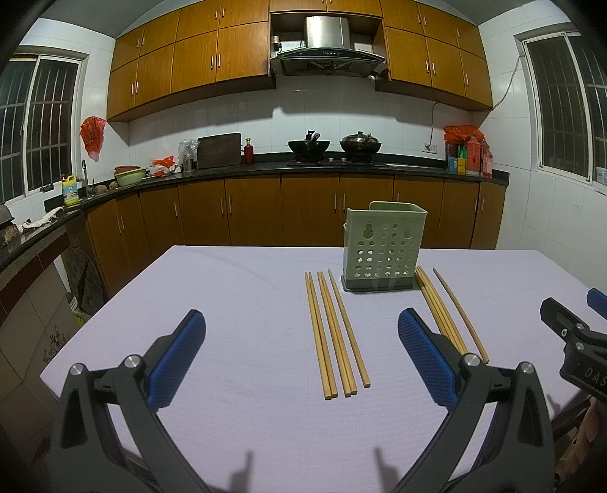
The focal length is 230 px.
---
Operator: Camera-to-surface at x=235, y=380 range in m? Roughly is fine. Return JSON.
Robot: {"result_m": 0.2}
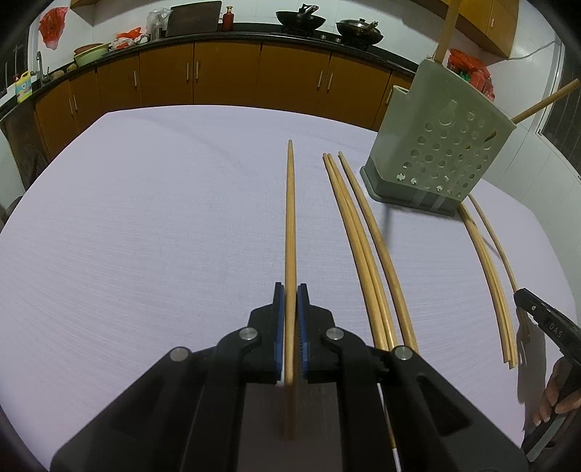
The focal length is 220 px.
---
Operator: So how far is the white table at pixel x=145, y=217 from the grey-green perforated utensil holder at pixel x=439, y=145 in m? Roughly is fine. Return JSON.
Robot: {"result_m": 0.3}
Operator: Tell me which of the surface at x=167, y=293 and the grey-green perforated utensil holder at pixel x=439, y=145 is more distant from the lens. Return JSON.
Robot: {"result": "grey-green perforated utensil holder at pixel x=439, y=145"}
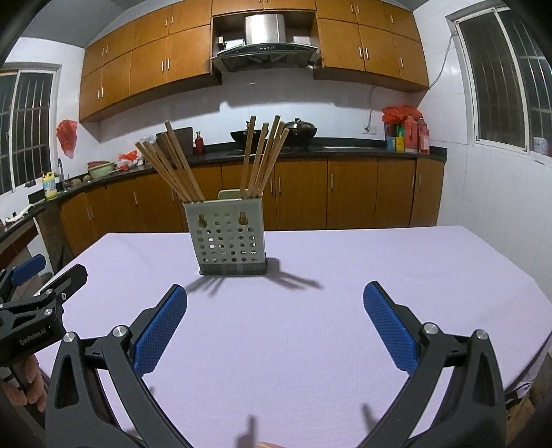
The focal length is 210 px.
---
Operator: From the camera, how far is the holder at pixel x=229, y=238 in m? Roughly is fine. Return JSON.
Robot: {"result_m": 0.4}
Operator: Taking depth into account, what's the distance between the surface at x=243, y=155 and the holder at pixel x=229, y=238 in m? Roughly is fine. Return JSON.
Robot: {"result_m": 1.3}
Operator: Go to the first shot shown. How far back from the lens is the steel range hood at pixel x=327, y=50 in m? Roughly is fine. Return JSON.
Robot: {"result_m": 1.2}
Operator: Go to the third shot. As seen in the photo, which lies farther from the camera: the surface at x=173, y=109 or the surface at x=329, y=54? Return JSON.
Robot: {"result": "surface at x=173, y=109"}
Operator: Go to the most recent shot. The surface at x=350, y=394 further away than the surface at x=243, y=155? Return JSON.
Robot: {"result": false}
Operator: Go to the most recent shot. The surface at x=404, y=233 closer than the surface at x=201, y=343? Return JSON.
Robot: {"result": false}
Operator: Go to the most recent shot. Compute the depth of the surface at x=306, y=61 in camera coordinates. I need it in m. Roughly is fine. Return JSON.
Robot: {"result_m": 1.5}
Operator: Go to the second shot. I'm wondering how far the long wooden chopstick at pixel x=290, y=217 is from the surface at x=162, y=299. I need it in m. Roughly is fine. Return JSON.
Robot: {"result_m": 0.1}
